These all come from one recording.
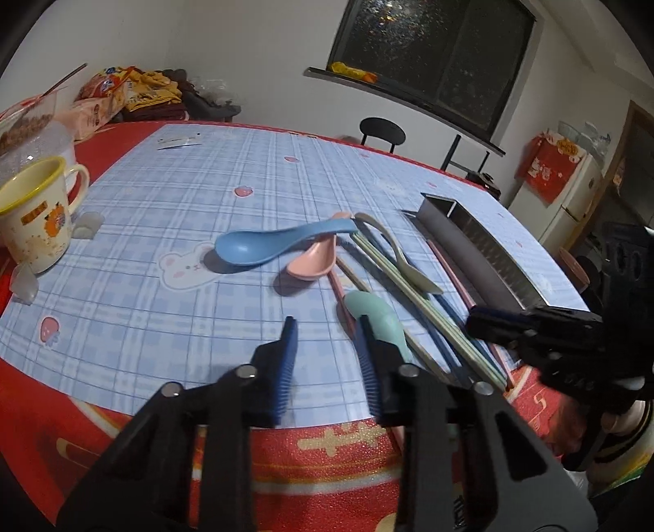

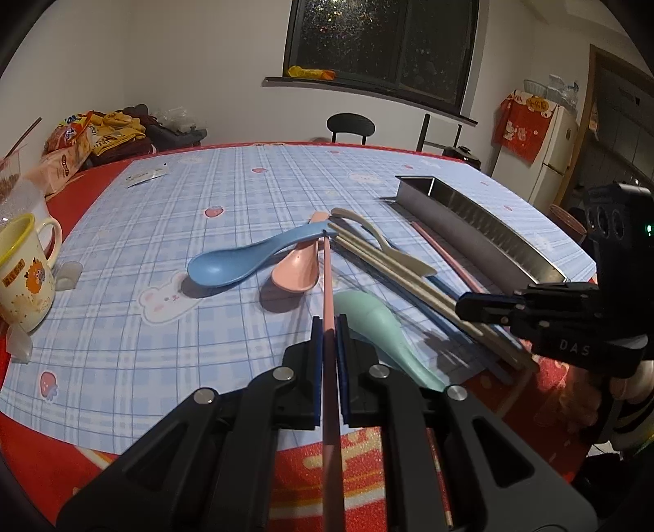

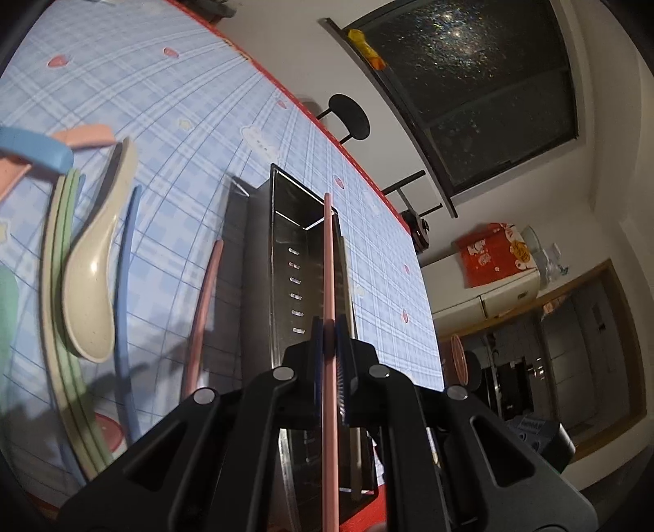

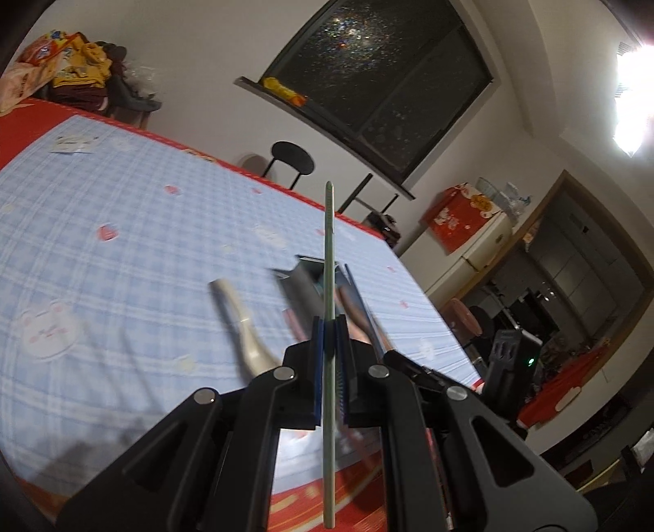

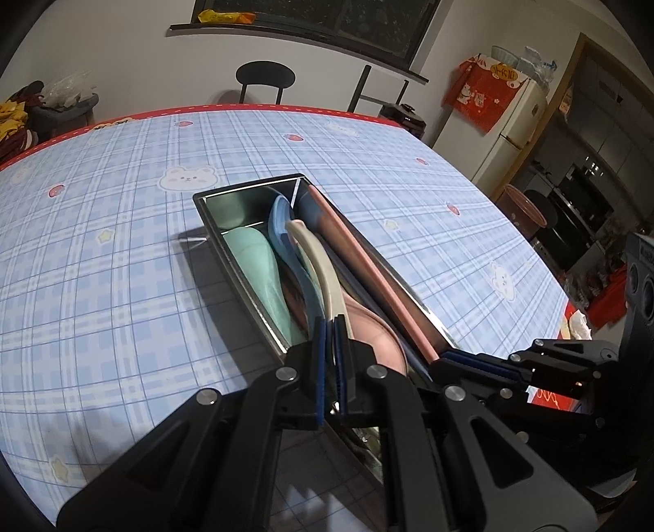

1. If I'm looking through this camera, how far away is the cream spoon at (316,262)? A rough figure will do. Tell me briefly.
The cream spoon at (316,262) sits about 14 centimeters away.
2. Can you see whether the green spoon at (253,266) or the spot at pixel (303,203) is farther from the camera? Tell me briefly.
The spot at pixel (303,203) is more distant.
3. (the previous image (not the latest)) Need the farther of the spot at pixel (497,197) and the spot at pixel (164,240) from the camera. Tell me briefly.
The spot at pixel (497,197) is deeper.
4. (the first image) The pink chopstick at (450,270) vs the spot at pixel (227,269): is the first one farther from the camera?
Yes.
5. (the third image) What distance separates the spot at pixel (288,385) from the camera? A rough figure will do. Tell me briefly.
About 7 centimeters from the camera.
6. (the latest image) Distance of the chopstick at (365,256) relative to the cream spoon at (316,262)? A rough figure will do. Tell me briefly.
Somewhere around 4 centimeters.
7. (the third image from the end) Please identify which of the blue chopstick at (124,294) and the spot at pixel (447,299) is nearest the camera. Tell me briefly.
The blue chopstick at (124,294) is nearer the lens.
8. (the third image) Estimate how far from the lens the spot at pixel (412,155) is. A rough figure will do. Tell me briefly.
Estimated at 133 centimeters.
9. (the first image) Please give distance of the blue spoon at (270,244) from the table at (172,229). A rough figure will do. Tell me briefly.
Estimated: 11 centimeters.
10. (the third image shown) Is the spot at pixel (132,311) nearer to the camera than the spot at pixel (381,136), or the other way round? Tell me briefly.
The nearer one is the spot at pixel (132,311).
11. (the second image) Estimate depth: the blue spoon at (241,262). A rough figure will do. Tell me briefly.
The camera is 21 centimeters from the blue spoon at (241,262).
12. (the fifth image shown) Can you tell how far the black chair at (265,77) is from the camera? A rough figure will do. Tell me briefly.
Roughly 79 centimeters from the viewpoint.
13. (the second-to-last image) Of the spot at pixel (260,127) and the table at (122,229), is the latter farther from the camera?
No.
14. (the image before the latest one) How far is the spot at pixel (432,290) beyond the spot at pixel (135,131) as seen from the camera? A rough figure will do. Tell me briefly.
Estimated 153 centimeters.
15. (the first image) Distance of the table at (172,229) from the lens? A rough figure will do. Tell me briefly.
22 centimeters or so.
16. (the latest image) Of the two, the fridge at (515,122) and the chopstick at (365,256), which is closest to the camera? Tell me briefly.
The chopstick is the nearer one.
